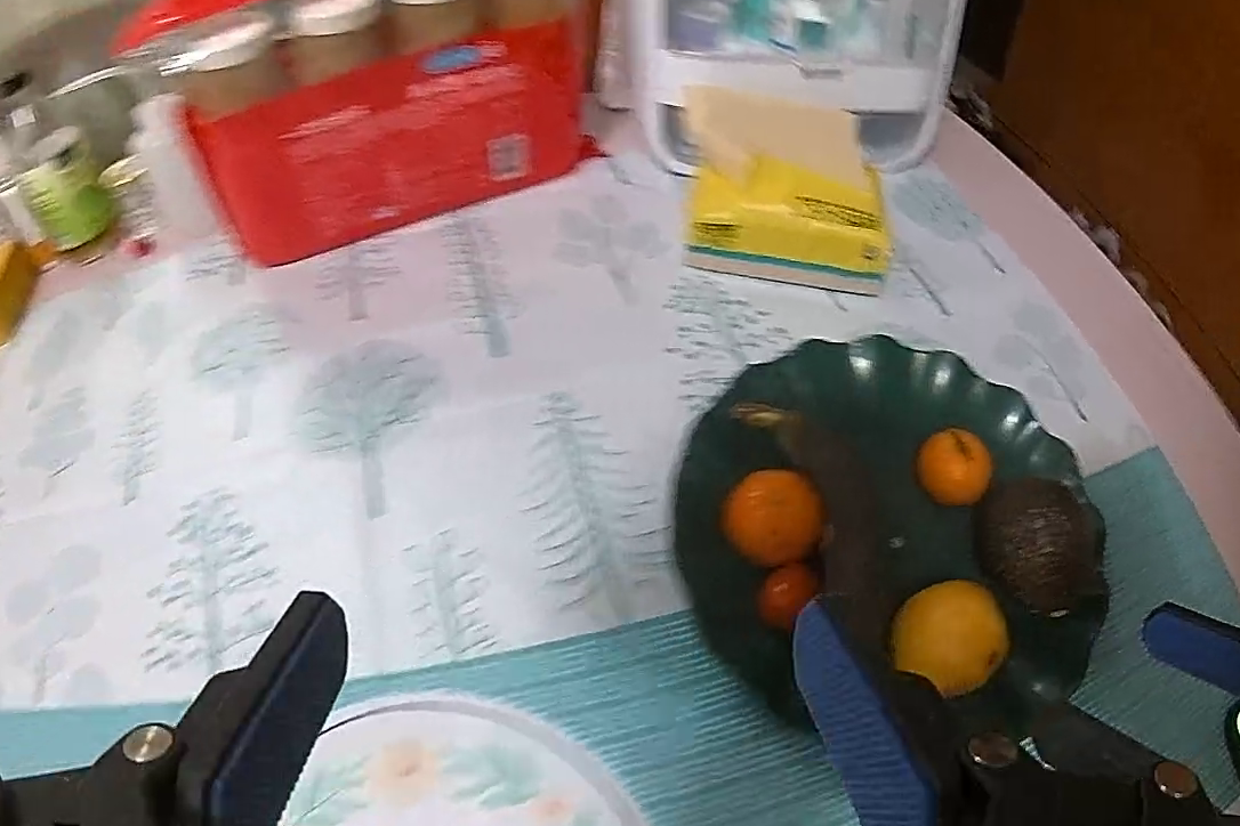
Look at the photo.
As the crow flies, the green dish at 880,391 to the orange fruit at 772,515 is 4.9 inches.
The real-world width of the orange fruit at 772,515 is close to 1.8 inches.
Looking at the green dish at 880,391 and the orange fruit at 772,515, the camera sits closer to the orange fruit.
